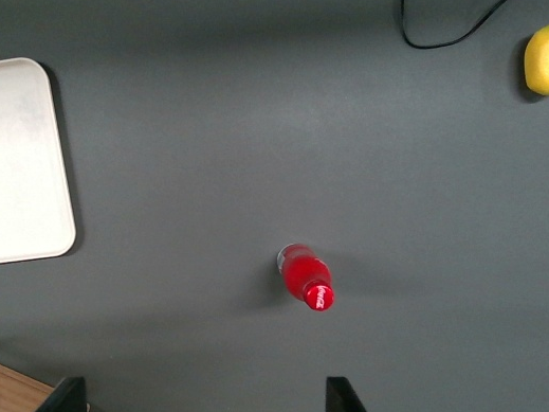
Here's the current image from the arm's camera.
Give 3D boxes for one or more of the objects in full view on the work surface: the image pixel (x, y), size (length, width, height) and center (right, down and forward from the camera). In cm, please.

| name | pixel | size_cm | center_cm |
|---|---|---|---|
| red bottle | [307, 278] | [4.3, 3.8, 19.9] | [3.0, 7.4, 48.4] |

